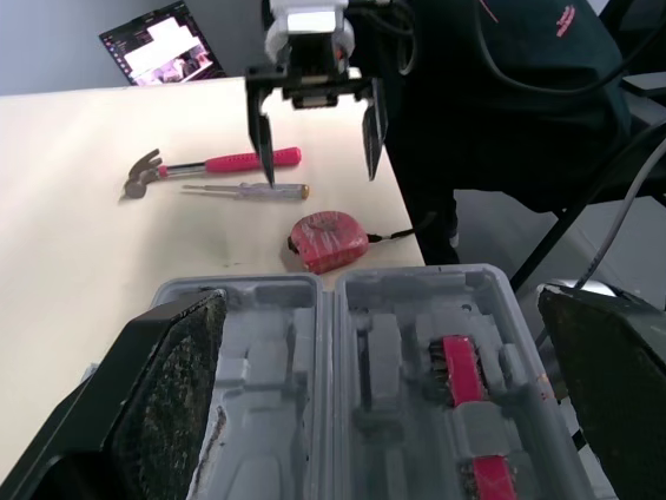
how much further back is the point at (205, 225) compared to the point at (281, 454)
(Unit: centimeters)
18.3 cm.
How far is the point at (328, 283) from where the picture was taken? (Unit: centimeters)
34.7 cm.
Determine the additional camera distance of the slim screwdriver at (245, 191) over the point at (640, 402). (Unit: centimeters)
37.7 cm.
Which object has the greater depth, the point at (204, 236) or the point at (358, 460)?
The point at (204, 236).
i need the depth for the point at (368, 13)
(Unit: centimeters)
31.8 cm.
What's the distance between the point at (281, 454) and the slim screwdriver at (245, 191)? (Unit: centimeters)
27.0 cm.
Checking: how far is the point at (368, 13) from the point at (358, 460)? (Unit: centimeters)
28.2 cm.
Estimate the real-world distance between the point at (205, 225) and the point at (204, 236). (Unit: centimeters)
1.6 cm.
